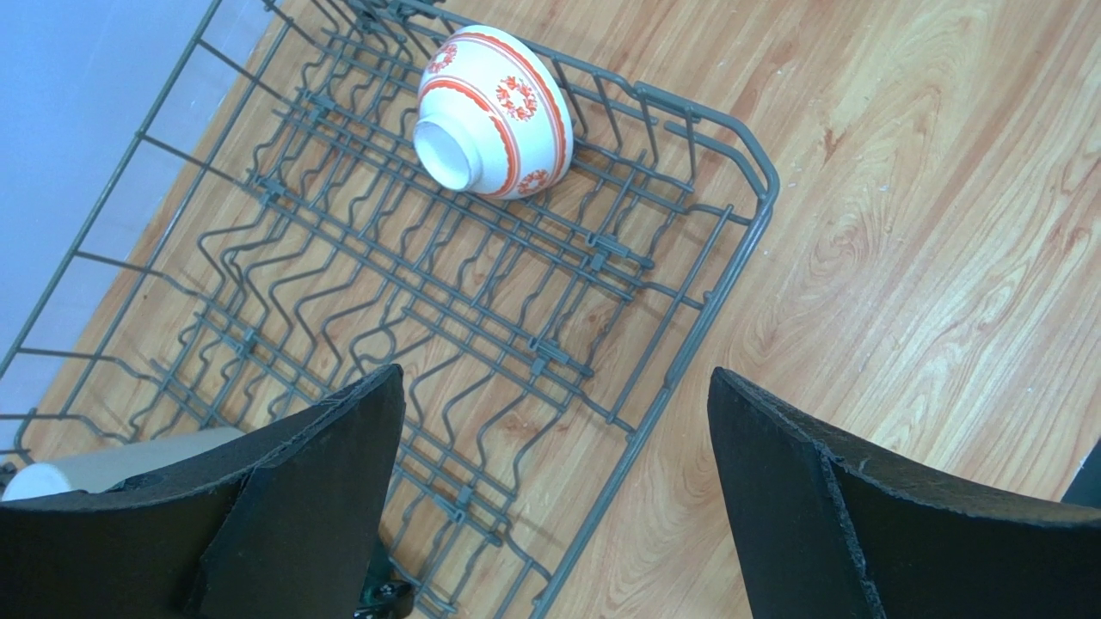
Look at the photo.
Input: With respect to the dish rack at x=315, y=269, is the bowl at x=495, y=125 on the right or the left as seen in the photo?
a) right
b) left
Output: a)
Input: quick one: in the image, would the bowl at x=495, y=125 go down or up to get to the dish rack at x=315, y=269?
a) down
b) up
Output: a)
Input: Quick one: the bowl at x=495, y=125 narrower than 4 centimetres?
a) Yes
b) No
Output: b)
